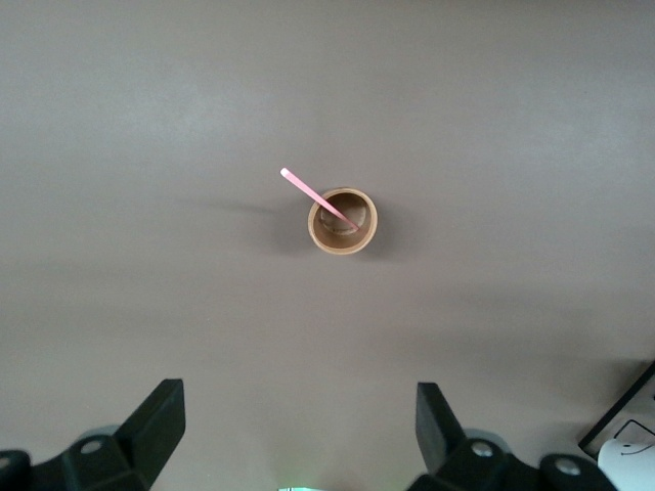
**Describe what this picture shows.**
A tan cup with a pink straw-like stick in it stands on a plain grey surface, with two black gripper fingers at the bottom edge and part of a black-edged object at the lower right.

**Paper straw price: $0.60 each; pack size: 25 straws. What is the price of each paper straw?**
$0.60

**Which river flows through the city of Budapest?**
The Danube flows through Budapest.

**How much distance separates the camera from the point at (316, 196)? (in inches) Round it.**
17

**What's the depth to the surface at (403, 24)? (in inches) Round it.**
21

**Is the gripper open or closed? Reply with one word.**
Open

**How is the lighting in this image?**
Soft and slightly dim

